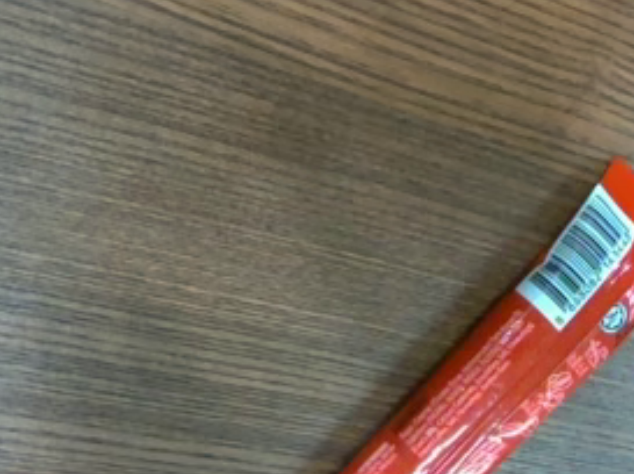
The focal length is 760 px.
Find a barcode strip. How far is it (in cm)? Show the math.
Position in the image: (598, 238)
Edge pixels: (542, 309), (619, 210)
Apparent size = √((619 − 542)² + (309 − 210)²) = 125 px
True size ≈ 3.0 cm
Depth = focal length × true size ÷ apparent size = 760 × 3.0 ÷ 125 = 18.2 cm
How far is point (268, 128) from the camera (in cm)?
16.1
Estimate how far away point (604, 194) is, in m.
0.180
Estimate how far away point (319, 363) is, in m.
0.172
